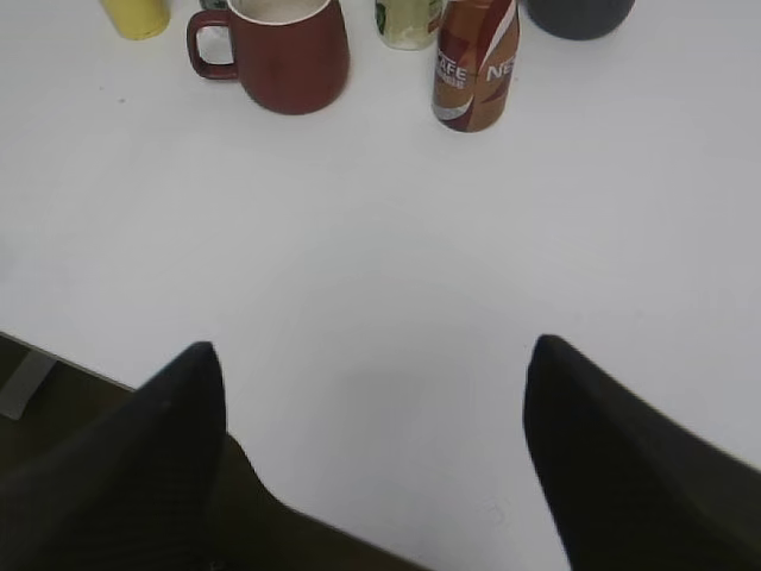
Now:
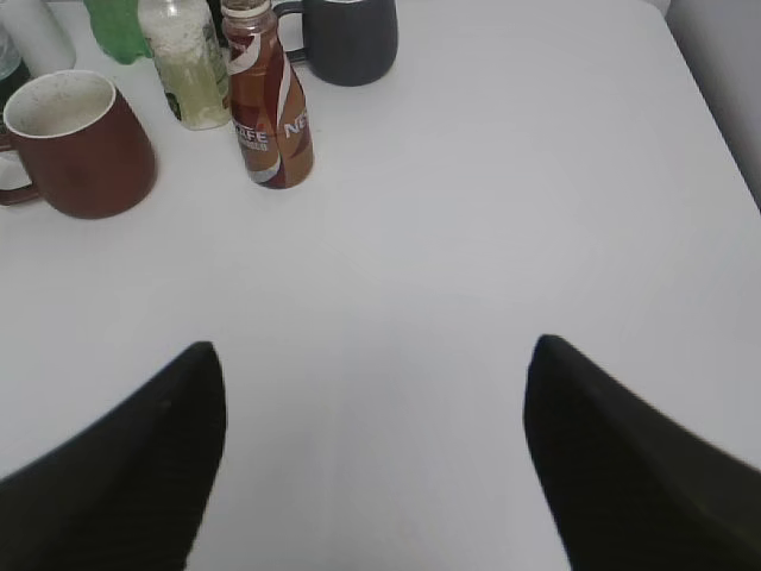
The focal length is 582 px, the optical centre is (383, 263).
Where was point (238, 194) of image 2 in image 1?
[417, 125]
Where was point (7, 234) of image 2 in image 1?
[200, 106]
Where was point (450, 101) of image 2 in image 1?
[672, 82]
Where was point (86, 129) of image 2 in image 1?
[296, 23]
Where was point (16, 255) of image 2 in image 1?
[203, 128]
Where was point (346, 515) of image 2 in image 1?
[436, 477]
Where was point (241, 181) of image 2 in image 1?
[423, 113]
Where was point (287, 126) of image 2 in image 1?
[490, 69]
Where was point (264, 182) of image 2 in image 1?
[446, 120]
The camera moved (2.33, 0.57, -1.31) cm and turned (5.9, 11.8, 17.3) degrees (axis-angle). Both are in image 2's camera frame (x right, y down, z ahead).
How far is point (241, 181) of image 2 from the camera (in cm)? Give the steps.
Same point in image 1: (423, 113)
Lens distortion: small
With the camera's turn undone = (423, 113) rotated by (-5.9, -11.8, -17.3) degrees = (267, 186)
Shift in x = 267 - 241 = 26 px
Pixels from centre = 267 - 383 = -116 px
Depth = (focal length × move right - pixels from centre × move ahead) / shift = (582 × 2.33 - (-116) × (-1.31)) / 26 = (1356.06 - 151.96) / 26 = 1204.1 / 26 = 46.3 cm
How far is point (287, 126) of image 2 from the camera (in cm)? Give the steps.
Same point in image 1: (490, 69)
Lens distortion: small
With the camera's turn undone = (490, 69) rotated by (-5.9, -11.8, -17.3) degrees = (318, 130)
Shift in x = 318 - 287 = 31 px
Pixels from centre = 318 - 383 = -65 px
Depth = (focal length × move right - pixels from centre × move ahead) / shift = (582 × 2.33 - (-65) × (-1.31)) / 31 = (1356.06 - 85.15) / 31 = 1270.91 / 31 = 41.0 cm
